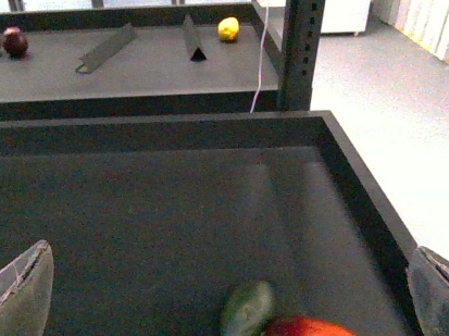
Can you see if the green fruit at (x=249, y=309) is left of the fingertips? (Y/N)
N
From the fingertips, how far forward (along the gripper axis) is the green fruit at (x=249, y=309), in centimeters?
Still 27.3 centimeters.
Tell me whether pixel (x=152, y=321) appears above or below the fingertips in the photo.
In the photo, pixel (x=152, y=321) is below the fingertips.
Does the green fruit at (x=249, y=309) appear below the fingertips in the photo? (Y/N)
Y.
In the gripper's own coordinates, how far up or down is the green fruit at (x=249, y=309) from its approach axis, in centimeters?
You'd move 32.8 centimeters down.
